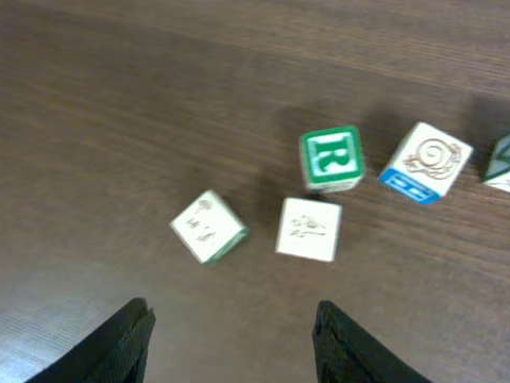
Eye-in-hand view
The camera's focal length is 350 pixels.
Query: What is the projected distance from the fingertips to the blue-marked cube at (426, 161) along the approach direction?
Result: The blue-marked cube at (426, 161) is 10.0 centimetres ahead.
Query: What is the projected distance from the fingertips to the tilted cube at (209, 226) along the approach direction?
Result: The tilted cube at (209, 226) is 9.8 centimetres ahead.
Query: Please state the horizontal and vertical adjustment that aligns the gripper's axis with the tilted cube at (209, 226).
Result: To center the tilted cube at (209, 226) on the tool axis, the gripper moves 1.2 centimetres to the left and 2.8 centimetres down.
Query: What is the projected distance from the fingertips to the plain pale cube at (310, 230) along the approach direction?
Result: The plain pale cube at (310, 230) is 8.8 centimetres ahead.
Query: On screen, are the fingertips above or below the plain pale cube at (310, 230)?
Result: The fingertips appear below the plain pale cube at (310, 230) in the image.
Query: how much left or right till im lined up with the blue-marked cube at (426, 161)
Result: 10.3 centimetres to the right, more or less.
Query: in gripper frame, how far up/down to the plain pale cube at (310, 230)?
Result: The gripper's vertical error to the plain pale cube at (310, 230), expressed in its own frame, is 2.5 centimetres down.
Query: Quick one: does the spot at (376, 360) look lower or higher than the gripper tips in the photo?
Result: In the photo, the spot at (376, 360) appears lower than the gripper tips.
